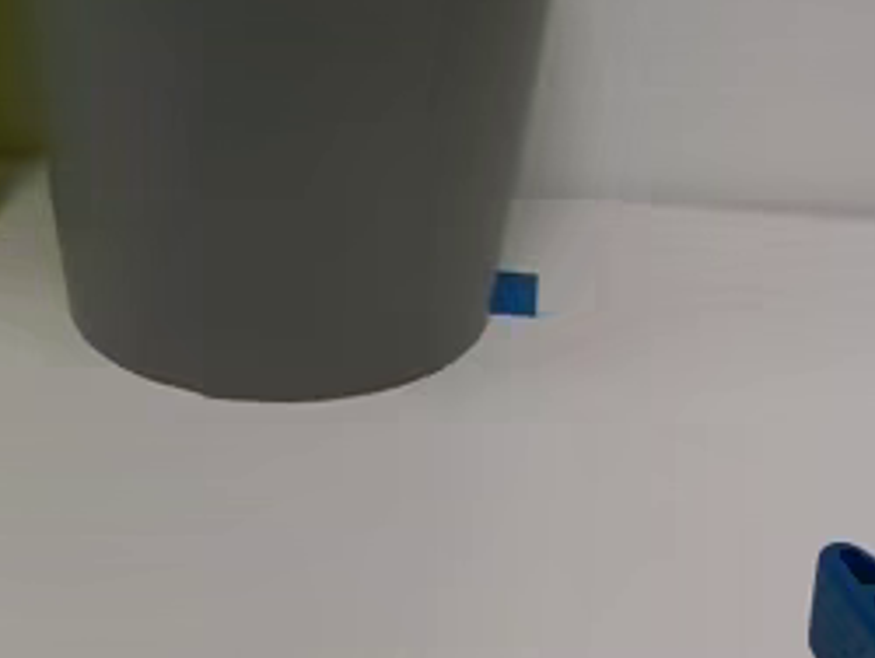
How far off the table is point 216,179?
8.0 centimetres
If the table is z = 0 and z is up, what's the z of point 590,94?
4.9 centimetres
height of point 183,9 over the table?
13.3 centimetres
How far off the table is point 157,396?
0.0 centimetres
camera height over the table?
23.3 centimetres
